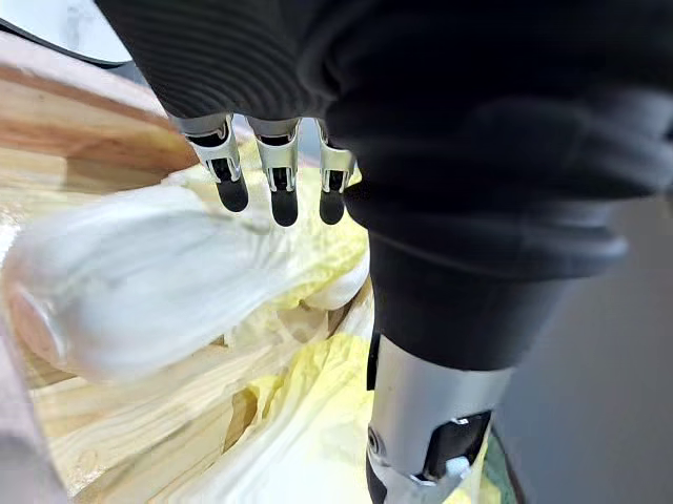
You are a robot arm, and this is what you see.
Tell me the distance from the viewpoint to point (653, 67). About 0.047 metres
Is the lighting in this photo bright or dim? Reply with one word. Bright
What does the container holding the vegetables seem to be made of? Light brown wood
Point (414, 114) nearer to the lens than point (29, 315)? True or false? True
What's the z-distance of the cabbage @ (138, 285) from the camera? About 0.155 metres
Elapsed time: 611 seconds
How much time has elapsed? The elapsed time is 611 seconds.
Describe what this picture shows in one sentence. A black and silver robotic hand is held over pale cabbages with yellow leaves in a wooden container.
